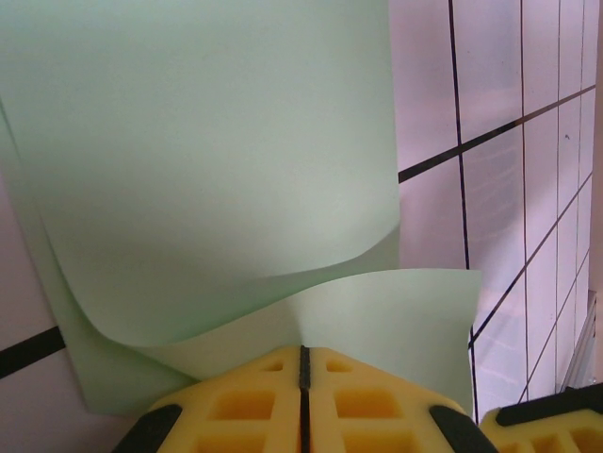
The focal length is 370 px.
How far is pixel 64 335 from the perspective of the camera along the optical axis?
6.0 cm

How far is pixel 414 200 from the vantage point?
139mm

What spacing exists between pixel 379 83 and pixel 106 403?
11.1 cm

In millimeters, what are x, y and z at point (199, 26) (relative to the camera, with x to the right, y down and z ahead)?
(-20, -40, 73)

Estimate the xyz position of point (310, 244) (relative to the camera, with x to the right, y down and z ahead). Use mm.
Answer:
(3, 4, 101)

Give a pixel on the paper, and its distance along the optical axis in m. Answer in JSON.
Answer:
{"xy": [207, 142], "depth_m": 0.076}

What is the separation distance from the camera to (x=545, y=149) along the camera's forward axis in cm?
27.8

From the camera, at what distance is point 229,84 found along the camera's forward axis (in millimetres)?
79

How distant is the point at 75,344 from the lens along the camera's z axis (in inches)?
2.43

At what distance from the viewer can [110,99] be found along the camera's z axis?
6.3 centimetres

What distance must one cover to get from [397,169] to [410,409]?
86 mm

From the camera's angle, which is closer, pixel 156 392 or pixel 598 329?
pixel 156 392

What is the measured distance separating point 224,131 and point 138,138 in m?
0.019

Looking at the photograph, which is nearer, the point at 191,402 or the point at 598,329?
the point at 191,402

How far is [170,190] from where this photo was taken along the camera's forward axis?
71 mm

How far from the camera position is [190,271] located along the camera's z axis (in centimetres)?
7.6

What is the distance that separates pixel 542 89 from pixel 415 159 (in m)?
0.191

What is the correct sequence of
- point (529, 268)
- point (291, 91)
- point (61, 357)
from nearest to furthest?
point (61, 357) < point (291, 91) < point (529, 268)
